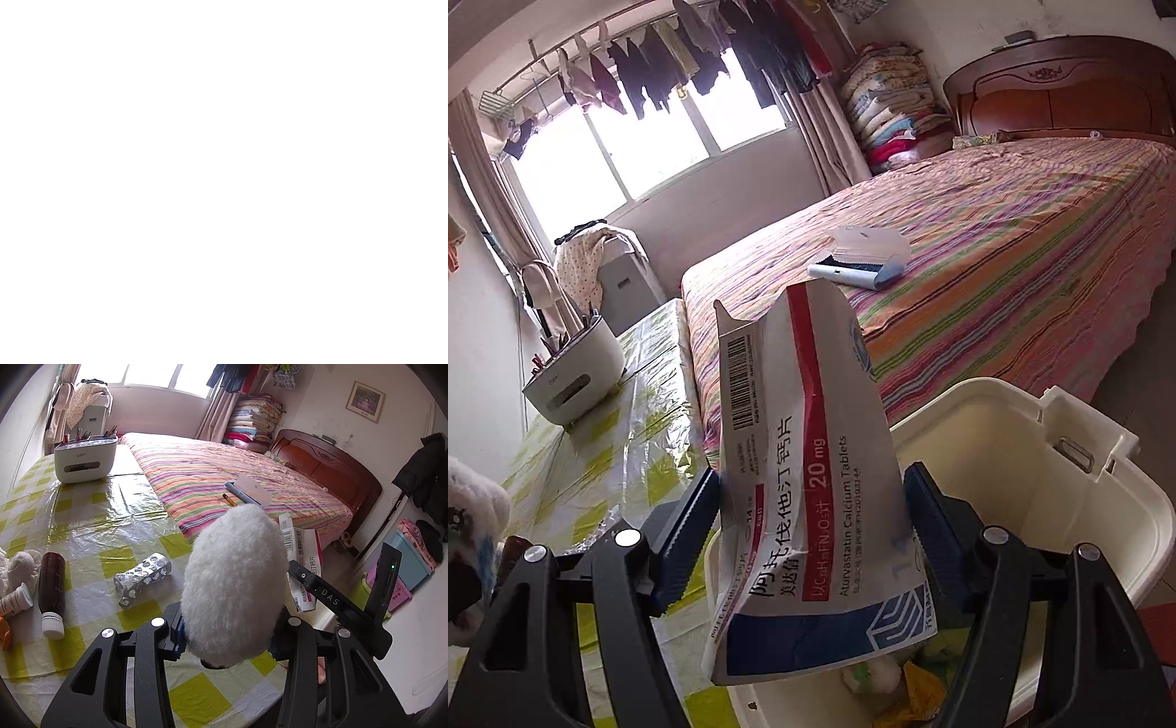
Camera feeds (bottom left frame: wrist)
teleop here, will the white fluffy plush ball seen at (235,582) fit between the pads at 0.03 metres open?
no
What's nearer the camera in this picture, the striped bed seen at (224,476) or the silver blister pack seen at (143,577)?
the silver blister pack
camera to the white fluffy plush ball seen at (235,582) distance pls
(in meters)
about 0.074 metres
